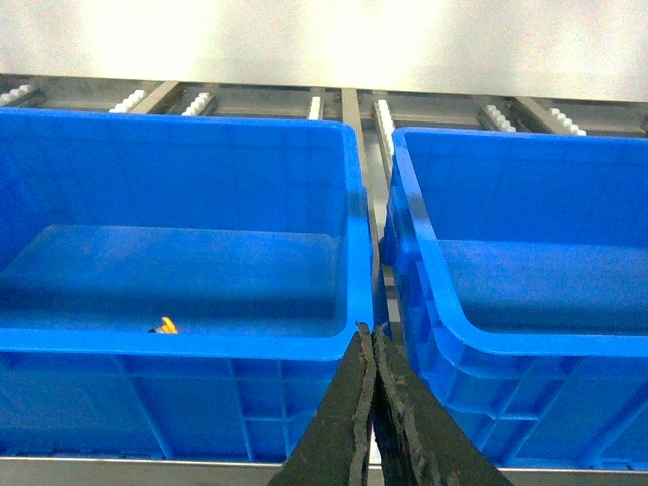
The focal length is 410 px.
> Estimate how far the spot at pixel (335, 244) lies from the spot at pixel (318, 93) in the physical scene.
around 0.664 metres
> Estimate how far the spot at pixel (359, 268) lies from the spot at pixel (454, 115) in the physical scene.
around 0.952 metres
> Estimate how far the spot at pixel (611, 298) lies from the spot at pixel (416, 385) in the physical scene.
around 0.537 metres
